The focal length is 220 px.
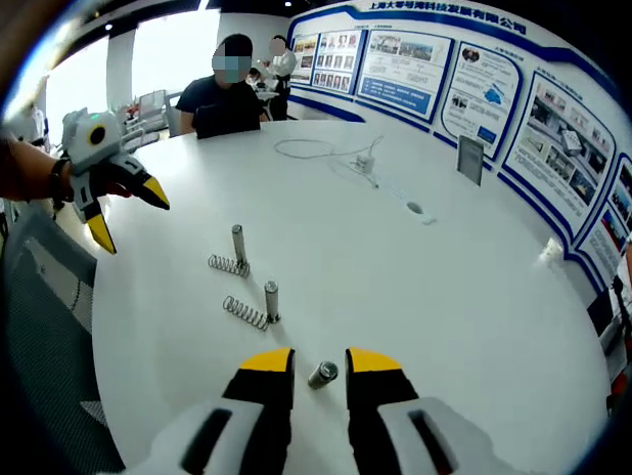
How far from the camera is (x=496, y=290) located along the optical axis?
28.4 centimetres

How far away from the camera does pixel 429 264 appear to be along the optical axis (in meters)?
0.305

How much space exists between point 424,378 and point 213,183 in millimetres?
464

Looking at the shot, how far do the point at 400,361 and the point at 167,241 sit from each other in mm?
340

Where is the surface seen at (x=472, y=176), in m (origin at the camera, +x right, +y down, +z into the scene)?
(0.984, -0.399, 1.055)

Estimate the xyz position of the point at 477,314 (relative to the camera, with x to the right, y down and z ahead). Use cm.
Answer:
(24.1, 11.3, 24.0)

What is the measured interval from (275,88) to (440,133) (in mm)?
1854

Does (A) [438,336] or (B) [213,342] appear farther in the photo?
(A) [438,336]

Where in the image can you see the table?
[327,230]

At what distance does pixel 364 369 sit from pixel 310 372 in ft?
0.385

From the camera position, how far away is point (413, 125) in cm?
196.6

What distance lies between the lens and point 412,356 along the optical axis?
0.631ft

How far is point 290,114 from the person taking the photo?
3.983 metres

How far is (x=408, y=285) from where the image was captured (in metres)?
0.268

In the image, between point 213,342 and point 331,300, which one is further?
point 331,300

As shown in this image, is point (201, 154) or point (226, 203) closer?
point (226, 203)

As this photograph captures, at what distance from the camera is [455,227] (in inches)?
16.00

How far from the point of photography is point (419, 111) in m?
1.827
